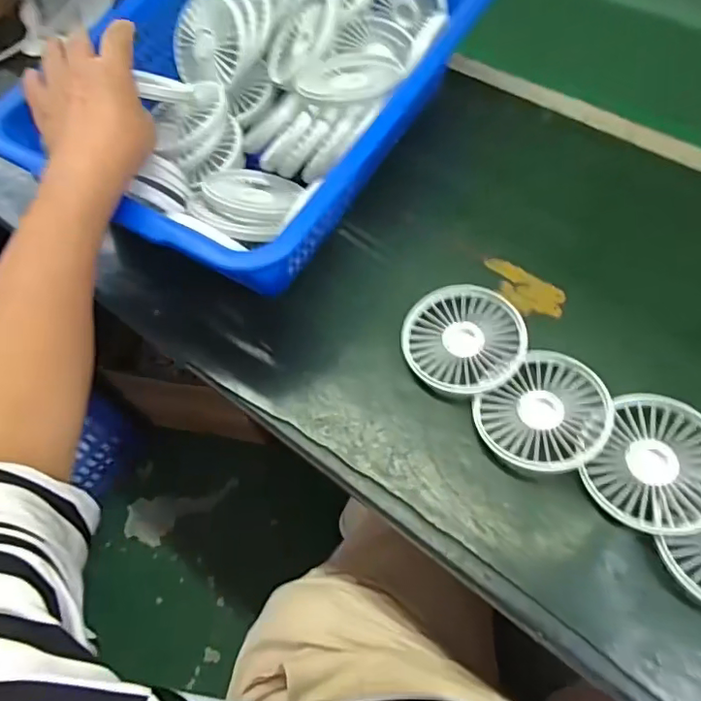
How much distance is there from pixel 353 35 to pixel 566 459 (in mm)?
411

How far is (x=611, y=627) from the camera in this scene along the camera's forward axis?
0.344 metres

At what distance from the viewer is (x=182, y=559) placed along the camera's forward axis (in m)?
1.044

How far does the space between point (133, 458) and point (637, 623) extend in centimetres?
95.0

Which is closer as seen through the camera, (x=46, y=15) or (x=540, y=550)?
(x=540, y=550)

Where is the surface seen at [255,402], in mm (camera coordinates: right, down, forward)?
(-73, 39, 415)

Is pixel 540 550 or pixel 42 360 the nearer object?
pixel 42 360

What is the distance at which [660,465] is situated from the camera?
36.3 centimetres

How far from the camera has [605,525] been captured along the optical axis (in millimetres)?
365

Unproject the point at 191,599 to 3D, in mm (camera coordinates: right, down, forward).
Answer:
(-296, 459, 1021)

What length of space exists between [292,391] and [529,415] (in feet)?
0.573

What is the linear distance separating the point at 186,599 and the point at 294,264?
83.4 centimetres

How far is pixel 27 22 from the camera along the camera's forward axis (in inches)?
24.90

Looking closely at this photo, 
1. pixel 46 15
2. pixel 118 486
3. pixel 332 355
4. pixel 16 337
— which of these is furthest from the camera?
pixel 118 486

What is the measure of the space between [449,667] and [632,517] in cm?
21.2

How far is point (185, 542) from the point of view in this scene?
1.062m

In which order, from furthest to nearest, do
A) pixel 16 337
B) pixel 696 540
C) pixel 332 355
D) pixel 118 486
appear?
pixel 118 486
pixel 332 355
pixel 696 540
pixel 16 337

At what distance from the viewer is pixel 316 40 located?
468 millimetres

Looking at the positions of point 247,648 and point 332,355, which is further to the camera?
point 247,648

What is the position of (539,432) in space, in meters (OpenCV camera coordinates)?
(0.128, 0.055, 0.380)

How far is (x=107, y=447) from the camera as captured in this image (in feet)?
3.432

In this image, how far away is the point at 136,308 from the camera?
1.498 ft

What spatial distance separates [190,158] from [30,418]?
0.261m
